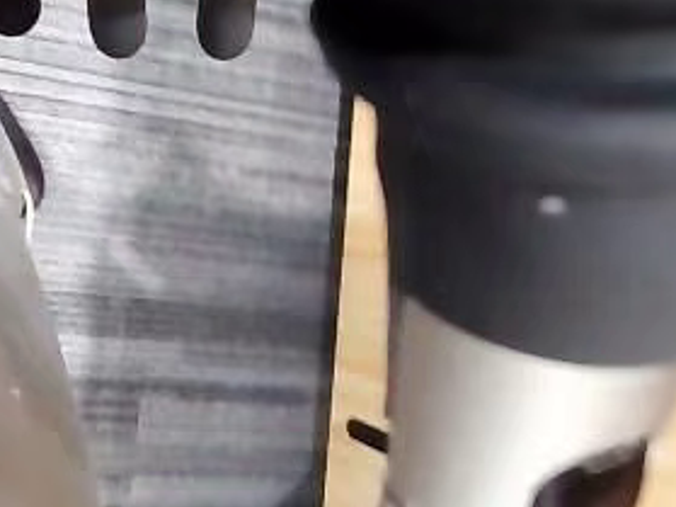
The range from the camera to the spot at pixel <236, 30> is 0.168 metres.
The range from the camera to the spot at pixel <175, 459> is 0.715 metres.
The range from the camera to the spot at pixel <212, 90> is 0.708 metres.
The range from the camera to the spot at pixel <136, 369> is 0.692 metres.
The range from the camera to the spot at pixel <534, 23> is 0.052 metres.
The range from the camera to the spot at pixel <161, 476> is 0.710 metres.
